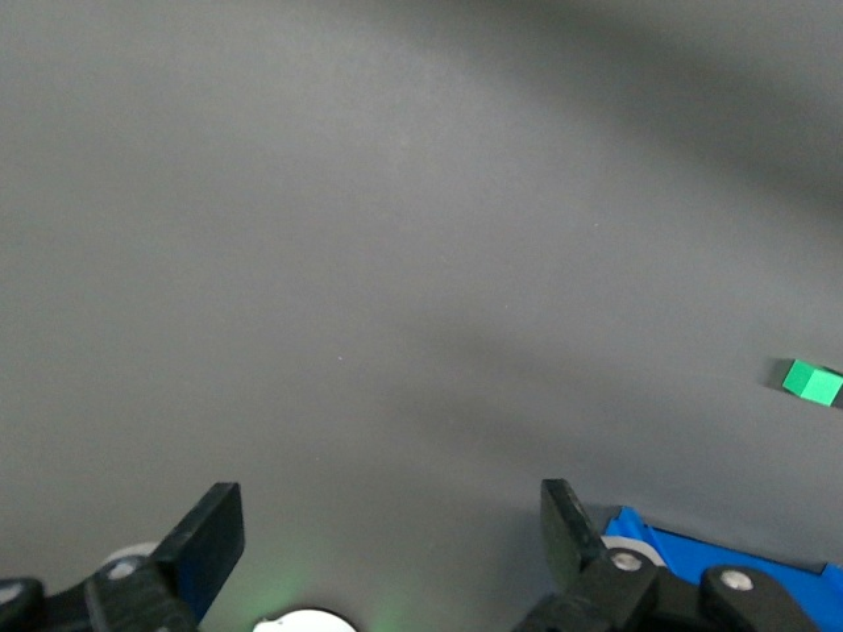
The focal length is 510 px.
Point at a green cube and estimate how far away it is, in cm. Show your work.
Pixel: (812, 382)
Edge pixels: (808, 399), (818, 367)
Apparent size = sqrt((818 - 808)^2 + (399 - 367)^2) = 34 px
Real size: about 3.8 cm
Depth = focal length * real size / apparent size = 510 * 3.8 / 34 = 57.0 cm
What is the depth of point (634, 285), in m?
0.585
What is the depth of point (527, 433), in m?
0.638
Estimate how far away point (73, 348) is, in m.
0.658
